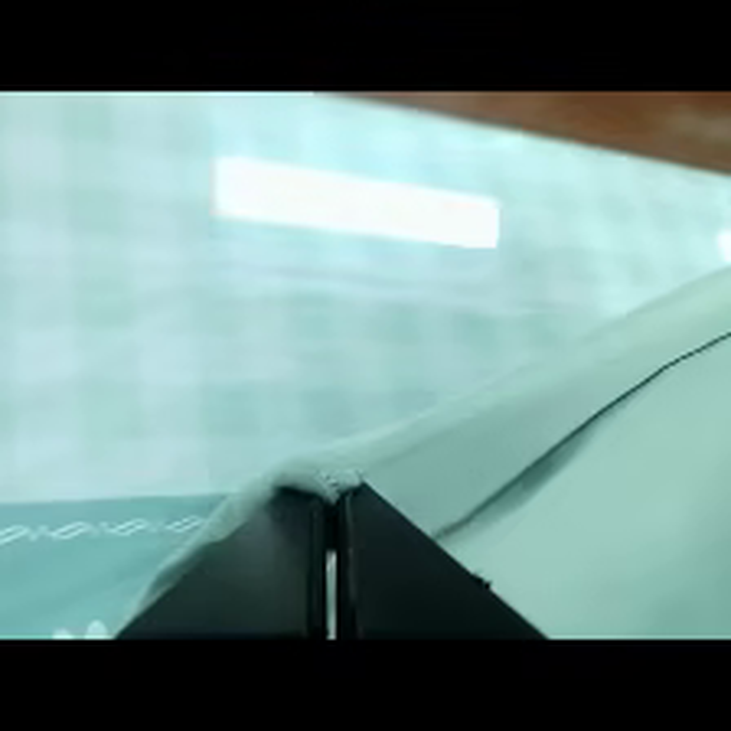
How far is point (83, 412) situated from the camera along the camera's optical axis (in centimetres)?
49.2

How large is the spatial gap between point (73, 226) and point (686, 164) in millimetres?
718

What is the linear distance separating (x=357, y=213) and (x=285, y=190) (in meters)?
0.066

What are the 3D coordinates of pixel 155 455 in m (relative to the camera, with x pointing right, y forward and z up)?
(-0.119, 0.502, -0.049)

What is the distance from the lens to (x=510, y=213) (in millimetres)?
750

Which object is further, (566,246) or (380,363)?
(566,246)

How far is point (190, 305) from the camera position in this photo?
22.09 inches

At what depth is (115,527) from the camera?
0.472 metres

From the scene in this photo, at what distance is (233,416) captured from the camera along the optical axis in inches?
21.18

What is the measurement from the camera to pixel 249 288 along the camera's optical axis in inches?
23.20

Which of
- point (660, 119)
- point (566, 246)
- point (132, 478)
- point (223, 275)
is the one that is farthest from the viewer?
point (660, 119)

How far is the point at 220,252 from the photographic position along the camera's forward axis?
0.592 meters

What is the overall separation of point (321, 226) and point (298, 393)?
15.7 cm

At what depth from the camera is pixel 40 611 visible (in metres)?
0.434

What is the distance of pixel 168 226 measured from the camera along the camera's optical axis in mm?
582

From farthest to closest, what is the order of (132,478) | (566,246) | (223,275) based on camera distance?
(566,246), (223,275), (132,478)

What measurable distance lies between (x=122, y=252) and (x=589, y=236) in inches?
18.54

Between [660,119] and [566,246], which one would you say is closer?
[566,246]

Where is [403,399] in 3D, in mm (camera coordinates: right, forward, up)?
(48, 608, -17)

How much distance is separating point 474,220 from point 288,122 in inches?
7.53

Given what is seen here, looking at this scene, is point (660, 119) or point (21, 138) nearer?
point (21, 138)

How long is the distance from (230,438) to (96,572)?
124 mm

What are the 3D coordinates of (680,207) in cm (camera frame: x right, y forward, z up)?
(38.3, 88.3, 19.3)
